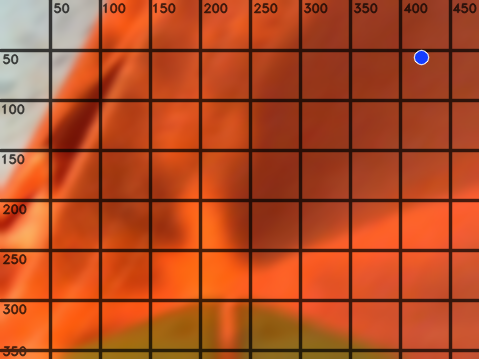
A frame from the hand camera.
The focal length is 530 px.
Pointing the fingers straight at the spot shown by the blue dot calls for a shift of 4 cm right and 4 cm up.
